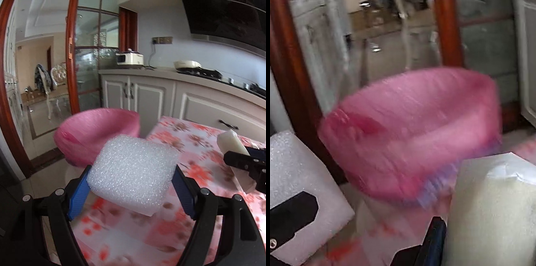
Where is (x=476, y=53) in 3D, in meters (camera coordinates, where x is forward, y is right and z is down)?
(1.400, 0.344, -0.391)

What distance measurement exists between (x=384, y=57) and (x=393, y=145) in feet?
10.421

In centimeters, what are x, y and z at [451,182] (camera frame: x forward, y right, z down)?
(33.2, 5.4, 5.5)

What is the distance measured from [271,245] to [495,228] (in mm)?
109

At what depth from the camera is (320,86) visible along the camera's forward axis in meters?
1.842

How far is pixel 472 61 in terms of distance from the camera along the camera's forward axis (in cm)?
141.6

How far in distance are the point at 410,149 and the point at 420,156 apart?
0.048ft

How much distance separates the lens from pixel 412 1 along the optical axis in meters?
2.593

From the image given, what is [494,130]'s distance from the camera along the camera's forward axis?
37.9 cm

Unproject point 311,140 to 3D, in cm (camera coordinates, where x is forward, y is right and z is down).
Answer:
(137.6, -43.7, 2.9)

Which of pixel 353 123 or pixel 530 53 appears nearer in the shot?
pixel 353 123

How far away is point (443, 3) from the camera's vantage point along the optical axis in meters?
1.207

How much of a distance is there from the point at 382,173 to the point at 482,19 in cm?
120.9

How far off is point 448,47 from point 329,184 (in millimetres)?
1227

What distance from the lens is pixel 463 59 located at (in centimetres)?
139.3

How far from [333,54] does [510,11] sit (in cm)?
172.6

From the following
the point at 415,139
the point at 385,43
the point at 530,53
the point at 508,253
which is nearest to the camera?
the point at 508,253

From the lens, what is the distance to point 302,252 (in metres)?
0.182

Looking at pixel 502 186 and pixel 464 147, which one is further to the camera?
pixel 464 147

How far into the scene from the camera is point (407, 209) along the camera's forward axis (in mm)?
339

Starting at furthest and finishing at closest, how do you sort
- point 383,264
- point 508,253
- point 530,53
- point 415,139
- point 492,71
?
point 492,71 > point 530,53 > point 415,139 > point 383,264 > point 508,253

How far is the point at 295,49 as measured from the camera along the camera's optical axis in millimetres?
1244

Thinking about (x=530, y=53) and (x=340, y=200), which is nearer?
(x=340, y=200)
